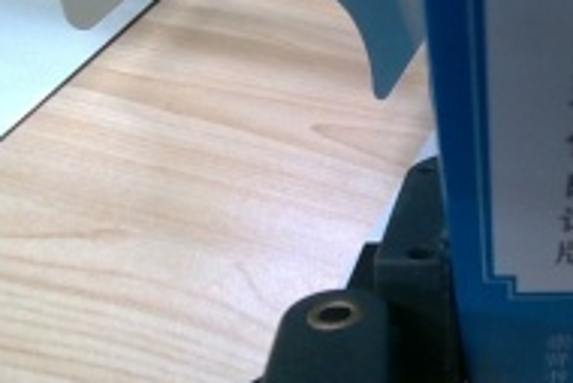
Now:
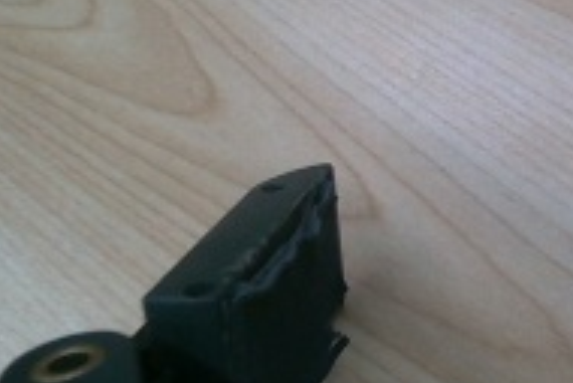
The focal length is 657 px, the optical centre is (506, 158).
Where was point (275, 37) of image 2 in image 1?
out of view
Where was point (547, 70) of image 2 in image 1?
out of view
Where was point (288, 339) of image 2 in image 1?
on the gripper
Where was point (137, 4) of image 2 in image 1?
out of view
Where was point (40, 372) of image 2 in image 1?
on the gripper
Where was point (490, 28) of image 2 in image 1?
out of view
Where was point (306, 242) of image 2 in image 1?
on the gripper
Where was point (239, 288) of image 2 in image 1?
on the gripper
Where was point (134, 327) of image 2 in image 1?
on the gripper
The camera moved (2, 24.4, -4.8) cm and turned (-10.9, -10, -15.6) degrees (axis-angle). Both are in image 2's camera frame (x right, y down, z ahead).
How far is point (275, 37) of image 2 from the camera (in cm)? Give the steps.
Match in image 1: out of view, so can't triangulate
Depth by eye: about 13.1 cm
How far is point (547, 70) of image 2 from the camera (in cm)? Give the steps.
Match in image 1: out of view, so can't triangulate
Depth by eye: about 12.7 cm
